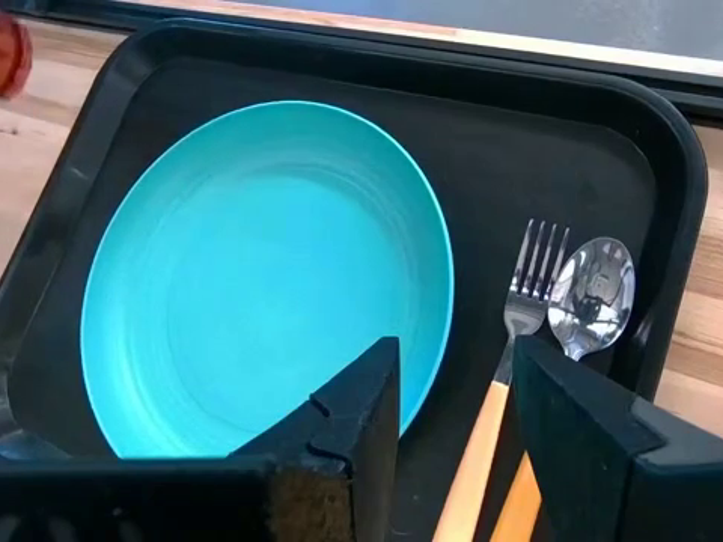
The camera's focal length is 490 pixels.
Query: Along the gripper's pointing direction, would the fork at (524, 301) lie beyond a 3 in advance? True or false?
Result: true
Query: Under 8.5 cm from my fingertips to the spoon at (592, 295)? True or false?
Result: false
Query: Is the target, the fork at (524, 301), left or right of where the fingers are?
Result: right
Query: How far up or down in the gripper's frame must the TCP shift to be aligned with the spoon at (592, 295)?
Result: down by 1.8 in
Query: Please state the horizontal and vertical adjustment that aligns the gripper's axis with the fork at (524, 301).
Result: right by 2.0 in; down by 2.3 in
